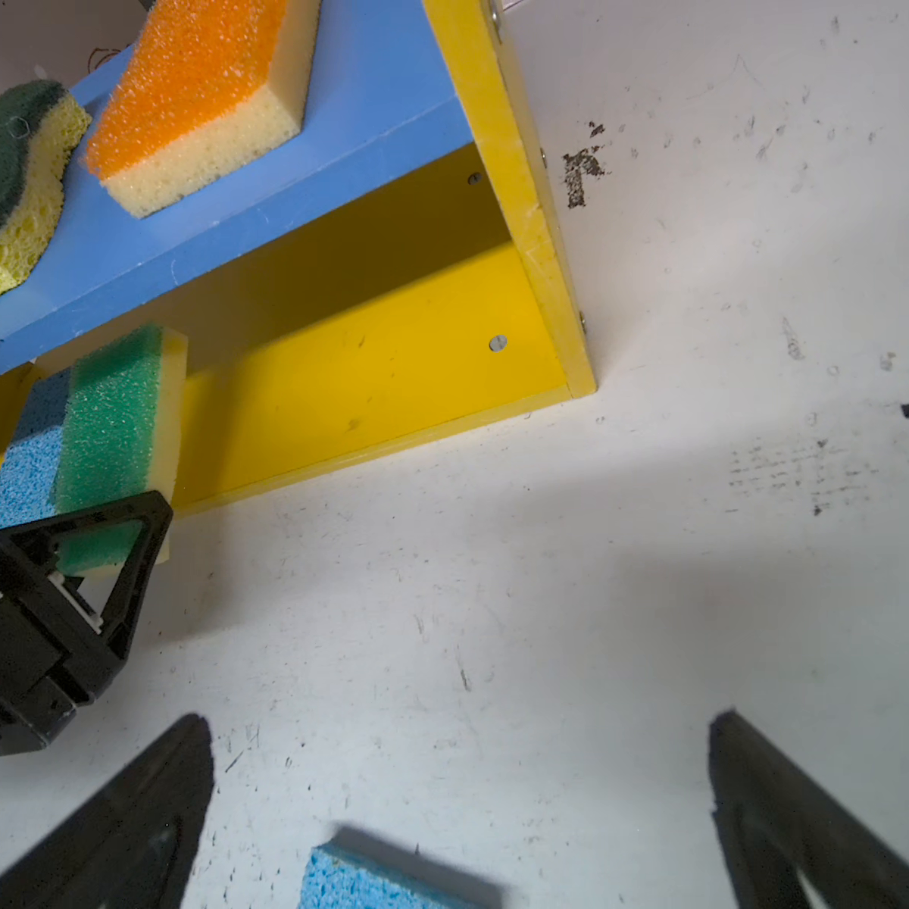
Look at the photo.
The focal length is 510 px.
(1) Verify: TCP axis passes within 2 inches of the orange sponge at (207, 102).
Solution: No
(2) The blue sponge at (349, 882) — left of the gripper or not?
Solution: Yes
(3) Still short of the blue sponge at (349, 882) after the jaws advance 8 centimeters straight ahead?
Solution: No
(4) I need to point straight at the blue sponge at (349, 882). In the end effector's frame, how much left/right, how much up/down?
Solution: Left by 1.5 inches, down by 5.1 inches
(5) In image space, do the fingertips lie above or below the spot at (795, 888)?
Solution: Above
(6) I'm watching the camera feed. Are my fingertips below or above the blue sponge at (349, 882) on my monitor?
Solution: Above
